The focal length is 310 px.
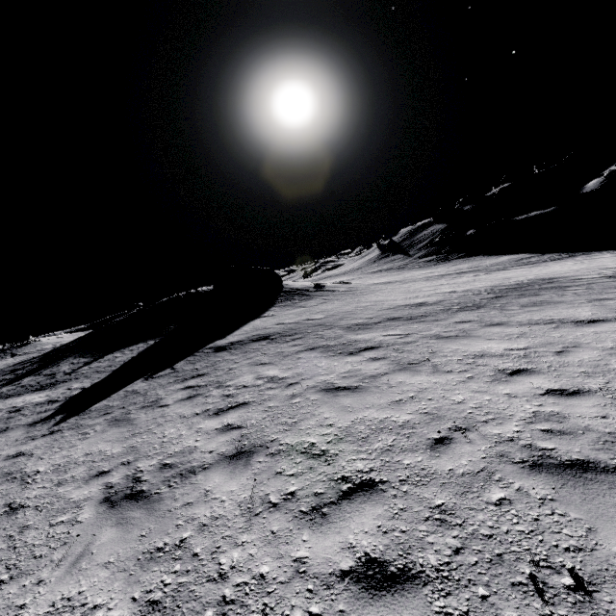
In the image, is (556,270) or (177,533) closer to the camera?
(177,533)

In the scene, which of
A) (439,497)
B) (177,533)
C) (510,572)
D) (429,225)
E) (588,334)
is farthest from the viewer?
(429,225)

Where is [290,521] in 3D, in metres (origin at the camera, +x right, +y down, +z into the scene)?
(-0.20, 2.40, 3.47)

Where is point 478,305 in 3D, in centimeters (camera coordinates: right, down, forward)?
(693, -10, 1250)

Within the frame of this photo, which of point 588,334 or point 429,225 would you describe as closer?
point 588,334

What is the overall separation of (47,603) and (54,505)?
2222 mm

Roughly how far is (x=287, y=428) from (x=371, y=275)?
45.7m

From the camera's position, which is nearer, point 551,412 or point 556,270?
point 551,412

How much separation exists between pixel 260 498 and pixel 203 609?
51.0 inches

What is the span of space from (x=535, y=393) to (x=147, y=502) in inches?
242

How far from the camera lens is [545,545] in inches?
102

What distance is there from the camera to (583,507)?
2838 mm

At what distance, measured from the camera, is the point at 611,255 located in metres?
24.6

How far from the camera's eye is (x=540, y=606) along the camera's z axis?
2197 mm

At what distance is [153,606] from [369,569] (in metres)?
2.03

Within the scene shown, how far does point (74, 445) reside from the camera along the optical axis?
7223 mm

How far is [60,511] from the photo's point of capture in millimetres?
4723

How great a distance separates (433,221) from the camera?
73500mm

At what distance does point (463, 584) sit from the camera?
245 centimetres

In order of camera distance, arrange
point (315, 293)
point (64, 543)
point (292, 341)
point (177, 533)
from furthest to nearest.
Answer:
point (315, 293), point (292, 341), point (64, 543), point (177, 533)

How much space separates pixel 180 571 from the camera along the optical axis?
10.4 feet

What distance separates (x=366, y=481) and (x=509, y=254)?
141ft

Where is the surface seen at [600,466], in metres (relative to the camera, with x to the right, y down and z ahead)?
(3.10, 1.68, 3.27)
